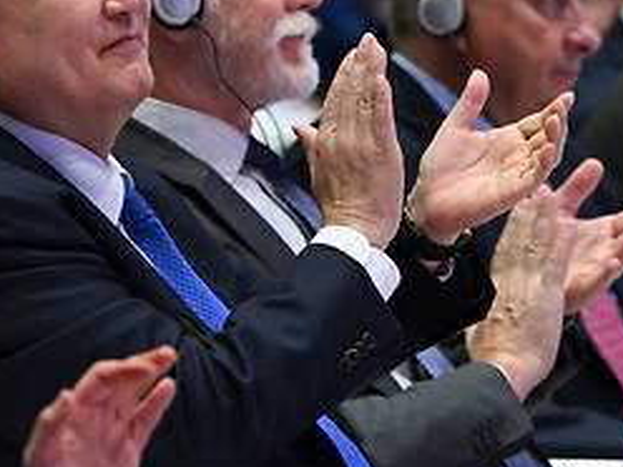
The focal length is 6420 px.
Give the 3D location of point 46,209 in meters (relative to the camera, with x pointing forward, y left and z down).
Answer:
(6.11, 0.25, -0.02)

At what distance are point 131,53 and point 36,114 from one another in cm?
11

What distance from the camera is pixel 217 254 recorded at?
6821mm

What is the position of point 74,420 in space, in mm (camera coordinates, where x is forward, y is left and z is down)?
(5062, 187, 148)

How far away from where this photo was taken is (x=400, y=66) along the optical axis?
27.0 feet

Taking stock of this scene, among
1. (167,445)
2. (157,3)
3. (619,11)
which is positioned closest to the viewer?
(167,445)

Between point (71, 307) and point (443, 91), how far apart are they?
233 centimetres

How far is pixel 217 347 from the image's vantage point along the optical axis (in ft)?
19.8

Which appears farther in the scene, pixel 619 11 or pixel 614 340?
pixel 619 11

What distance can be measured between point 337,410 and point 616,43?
3757 millimetres

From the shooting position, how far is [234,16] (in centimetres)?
730

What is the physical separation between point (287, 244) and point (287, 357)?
1129mm

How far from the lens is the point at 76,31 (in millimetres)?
6330

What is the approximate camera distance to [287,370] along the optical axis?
5985 millimetres

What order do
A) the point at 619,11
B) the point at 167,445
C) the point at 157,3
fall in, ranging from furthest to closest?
the point at 619,11 > the point at 157,3 > the point at 167,445

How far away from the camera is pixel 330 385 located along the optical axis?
238 inches

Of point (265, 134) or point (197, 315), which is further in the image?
point (265, 134)

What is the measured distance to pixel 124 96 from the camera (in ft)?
20.8

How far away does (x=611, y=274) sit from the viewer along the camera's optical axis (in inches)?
284

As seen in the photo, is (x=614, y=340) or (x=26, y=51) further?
(x=614, y=340)

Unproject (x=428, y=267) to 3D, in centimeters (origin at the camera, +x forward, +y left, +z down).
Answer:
(661, -12, 3)

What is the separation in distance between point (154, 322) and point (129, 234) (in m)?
0.41

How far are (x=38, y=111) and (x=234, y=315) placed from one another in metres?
0.38
